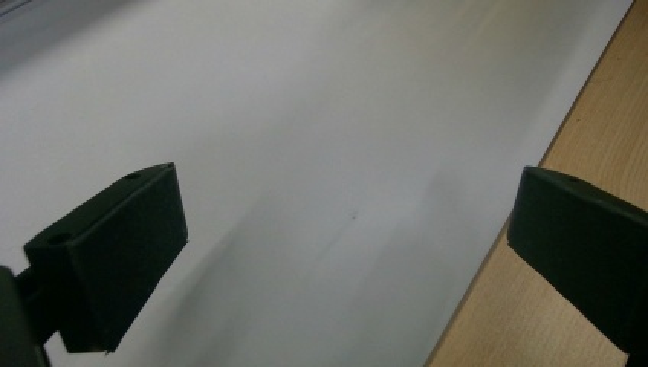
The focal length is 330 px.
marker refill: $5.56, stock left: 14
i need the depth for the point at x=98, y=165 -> 0.130 m
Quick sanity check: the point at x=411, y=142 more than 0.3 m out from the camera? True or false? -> false
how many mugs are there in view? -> none
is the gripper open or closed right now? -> open
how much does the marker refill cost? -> $5.56
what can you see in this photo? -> dark gripper fingers, a pale flat surface, wood-look surface
